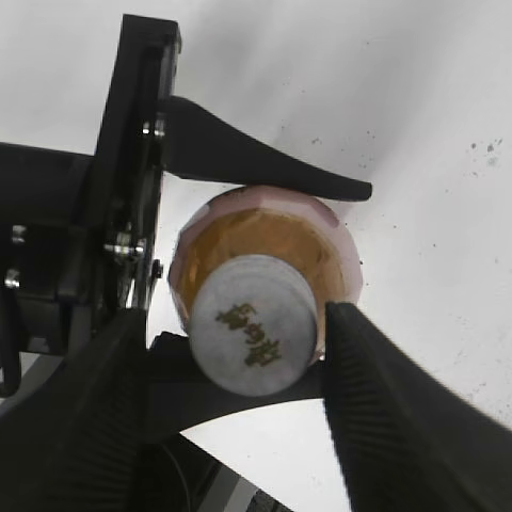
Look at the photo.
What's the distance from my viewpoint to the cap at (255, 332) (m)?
Looks like 0.109 m.

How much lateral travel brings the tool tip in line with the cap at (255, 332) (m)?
It's 0.004 m to the right.

